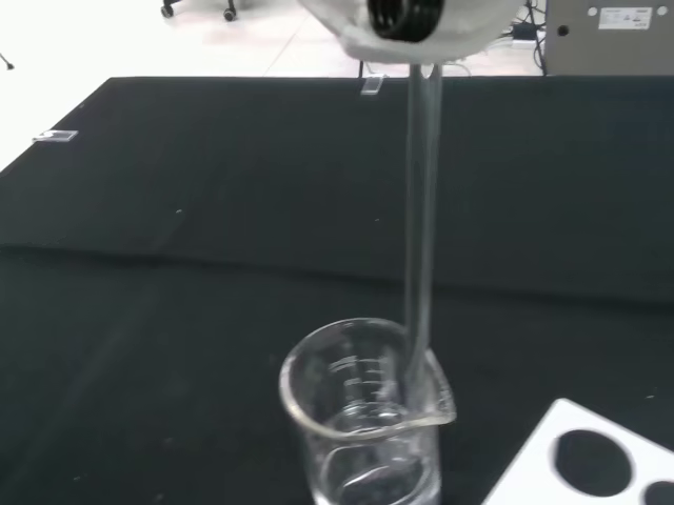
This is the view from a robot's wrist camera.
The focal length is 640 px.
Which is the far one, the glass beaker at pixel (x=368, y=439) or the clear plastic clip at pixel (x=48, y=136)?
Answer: clear plastic clip
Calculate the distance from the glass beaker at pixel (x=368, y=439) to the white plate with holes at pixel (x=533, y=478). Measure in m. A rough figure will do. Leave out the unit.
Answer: 0.06
